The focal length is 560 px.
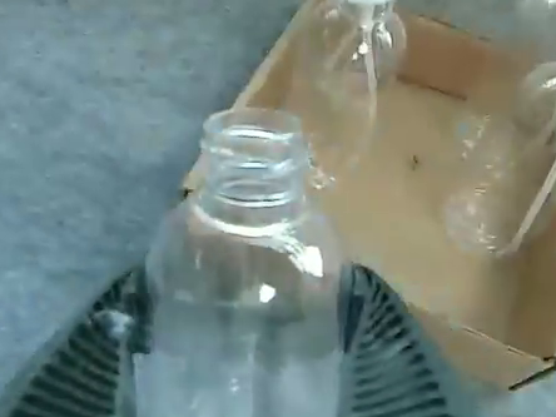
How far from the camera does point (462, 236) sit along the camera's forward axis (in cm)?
26.5

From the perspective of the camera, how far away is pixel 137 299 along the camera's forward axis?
0.106 m

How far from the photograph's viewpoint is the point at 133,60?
305 millimetres

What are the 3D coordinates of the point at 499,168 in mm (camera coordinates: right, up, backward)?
(109, 20, -283)

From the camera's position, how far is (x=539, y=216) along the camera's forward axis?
0.757ft

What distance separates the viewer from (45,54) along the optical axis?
0.988 feet

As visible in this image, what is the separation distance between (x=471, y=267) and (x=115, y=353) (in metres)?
0.200

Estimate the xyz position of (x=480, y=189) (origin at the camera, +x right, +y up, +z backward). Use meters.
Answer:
(0.098, 0.009, -0.278)

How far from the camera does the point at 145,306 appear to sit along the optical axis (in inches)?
4.22

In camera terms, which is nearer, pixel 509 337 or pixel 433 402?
pixel 433 402

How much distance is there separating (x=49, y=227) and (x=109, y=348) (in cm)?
17.3

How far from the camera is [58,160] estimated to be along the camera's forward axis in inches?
10.50

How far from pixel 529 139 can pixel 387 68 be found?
0.058 metres

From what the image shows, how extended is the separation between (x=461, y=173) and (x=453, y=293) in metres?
0.065

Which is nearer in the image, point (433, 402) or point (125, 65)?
point (433, 402)

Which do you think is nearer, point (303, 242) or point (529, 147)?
point (303, 242)

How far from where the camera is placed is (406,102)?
0.307 m
